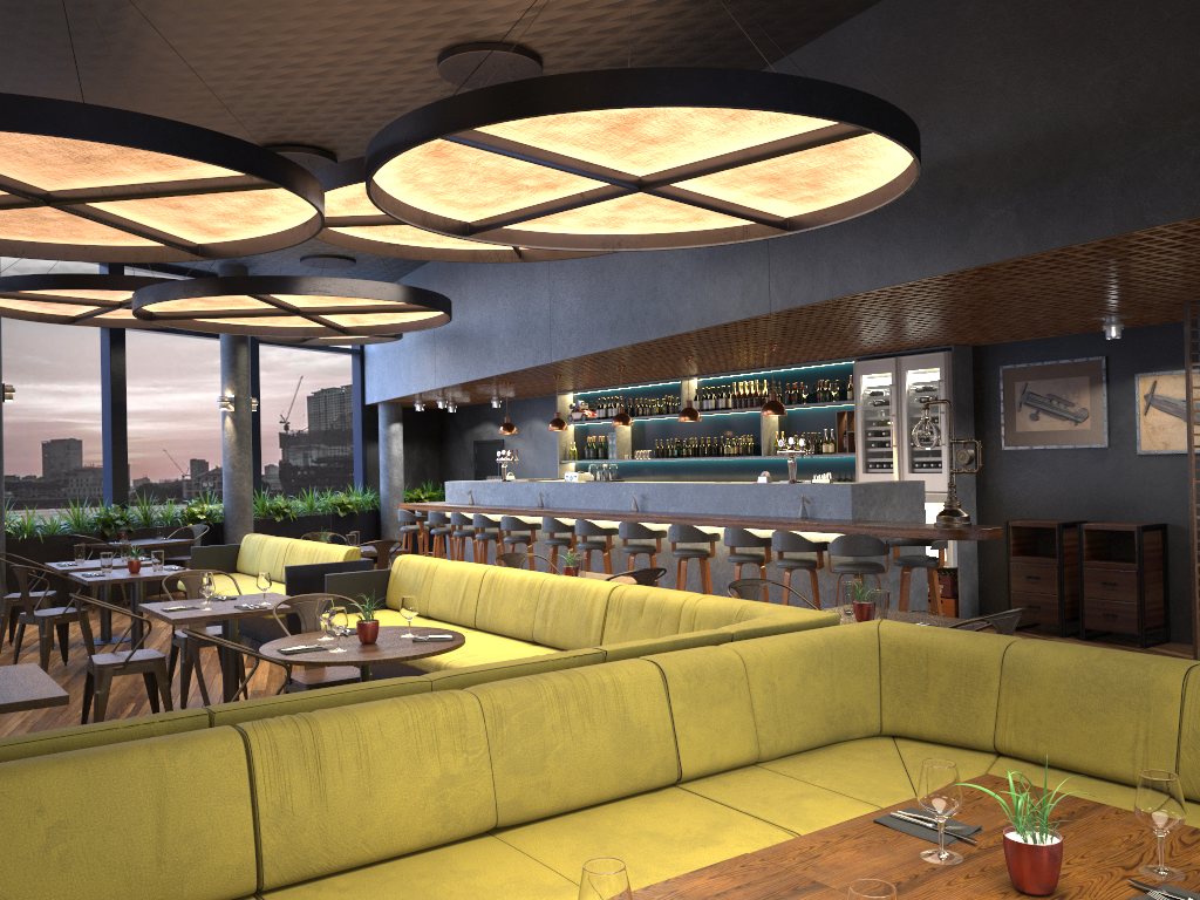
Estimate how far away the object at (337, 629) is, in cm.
499.8
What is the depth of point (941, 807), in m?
2.22
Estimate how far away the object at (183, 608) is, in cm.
661.4
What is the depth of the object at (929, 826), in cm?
244.1
